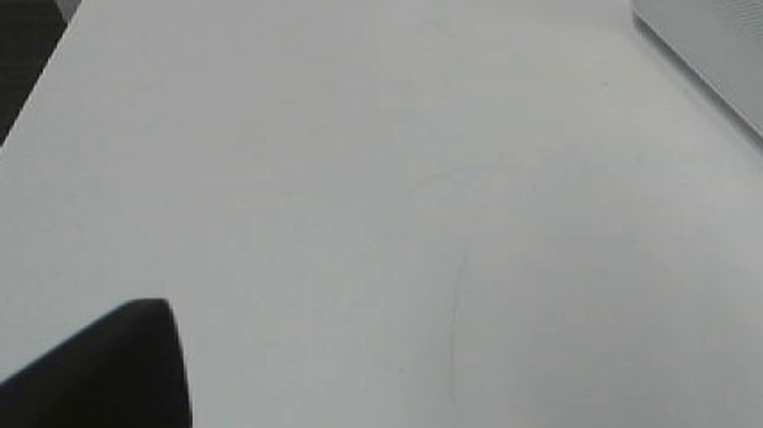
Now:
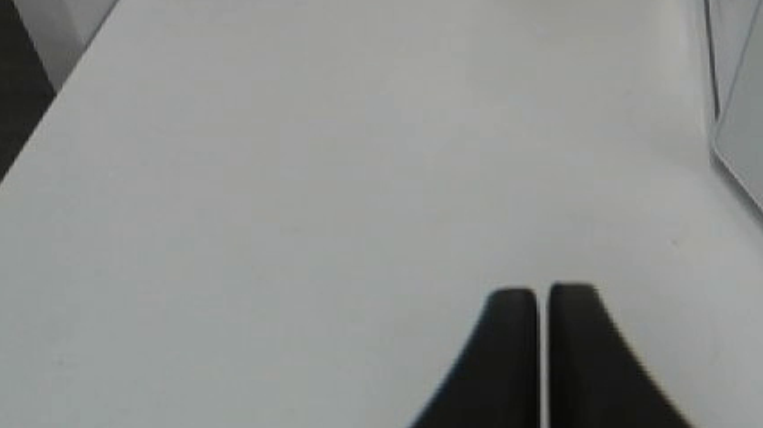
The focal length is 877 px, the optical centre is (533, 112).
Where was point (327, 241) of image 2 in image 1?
[314, 108]
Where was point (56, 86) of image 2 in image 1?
[67, 17]
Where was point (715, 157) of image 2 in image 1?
[636, 18]
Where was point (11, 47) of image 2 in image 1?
[5, 50]
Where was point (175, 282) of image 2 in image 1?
[191, 146]
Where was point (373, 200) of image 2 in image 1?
[350, 75]
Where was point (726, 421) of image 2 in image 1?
[649, 207]
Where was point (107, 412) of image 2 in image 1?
[147, 240]
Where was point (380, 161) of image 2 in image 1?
[354, 46]
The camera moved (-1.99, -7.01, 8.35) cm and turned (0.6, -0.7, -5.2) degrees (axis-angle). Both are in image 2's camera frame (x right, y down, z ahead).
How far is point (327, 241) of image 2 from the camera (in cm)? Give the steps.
In image 1: (314, 108)
Lens distortion: small
With the camera's turn undone = (314, 108) rotated by (-0.6, 0.7, 5.2) degrees = (326, 98)
Shift in y = 98 - 241 = -143 px
Pixels from centre = 98 - 112 = -14 px
Depth = (focal length * move down - pixels from centre * move ahead) / shift = (877 * (-7.01) - (-14) * 8.35) / (-143) = (-6147.77 - (-116.9)) / (-143) = -6030.87 / (-143) = 42.2 cm
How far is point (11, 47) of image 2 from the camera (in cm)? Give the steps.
In image 1: (5, 50)
Lens distortion: small
With the camera's turn undone = (5, 50) rotated by (-0.6, 0.7, 5.2) degrees = (27, 13)
Shift in y = 13 - 47 = -34 px
Pixels from centre = 13 - 112 = -99 px
Depth = (focal length * move down - pixels from centre * move ahead) / shift = (877 * (-7.01) - (-99) * 8.35) / (-34) = (-6147.77 - (-826.65)) / (-34) = -5321.12 / (-34) = 156.5 cm
